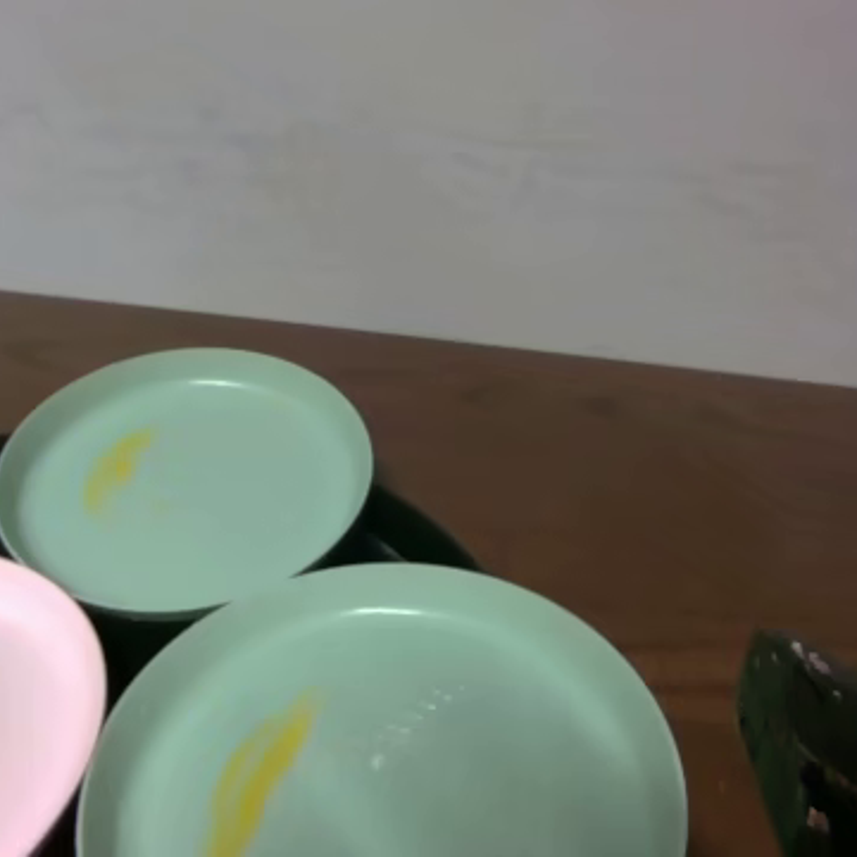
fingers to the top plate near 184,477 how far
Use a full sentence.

From the fingertips, the distance to the top plate near 184,477 comes to 307 mm.

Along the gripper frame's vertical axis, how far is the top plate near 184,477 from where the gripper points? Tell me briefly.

Shift 115 mm down.

